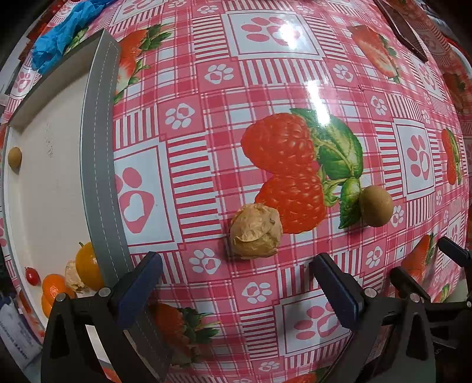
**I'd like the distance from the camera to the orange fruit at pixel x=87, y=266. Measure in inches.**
Maybe 3.1 inches.

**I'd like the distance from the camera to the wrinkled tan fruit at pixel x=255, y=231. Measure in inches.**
Maybe 3.6 inches.

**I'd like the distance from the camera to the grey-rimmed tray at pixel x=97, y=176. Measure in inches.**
Maybe 3.3 inches.

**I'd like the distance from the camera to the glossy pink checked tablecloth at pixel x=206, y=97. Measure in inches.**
Maybe 4.1 inches.

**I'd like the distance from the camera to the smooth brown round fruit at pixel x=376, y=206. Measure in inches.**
Maybe 3.6 inches.

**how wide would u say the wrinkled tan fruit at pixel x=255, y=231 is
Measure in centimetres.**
2.9 centimetres, roughly.

